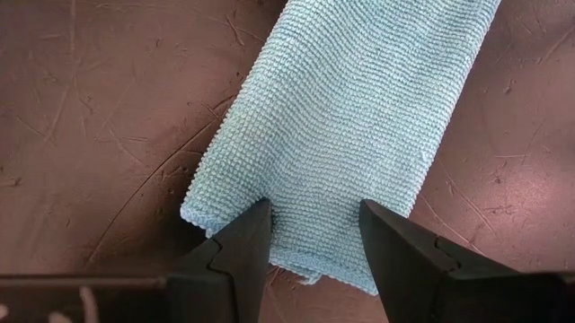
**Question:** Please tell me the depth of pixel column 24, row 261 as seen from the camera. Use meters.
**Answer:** Roughly 0.09 m.

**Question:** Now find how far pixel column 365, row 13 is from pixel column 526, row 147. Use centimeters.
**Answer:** Roughly 11 cm in a straight line.

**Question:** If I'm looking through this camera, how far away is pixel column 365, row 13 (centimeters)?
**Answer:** 12 cm.

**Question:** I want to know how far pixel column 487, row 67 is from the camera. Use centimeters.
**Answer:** Somewhere near 14 cm.

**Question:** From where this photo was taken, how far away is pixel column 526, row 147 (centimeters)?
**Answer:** I'd say 15 cm.

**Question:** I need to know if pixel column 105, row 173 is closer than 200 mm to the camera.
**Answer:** Yep.

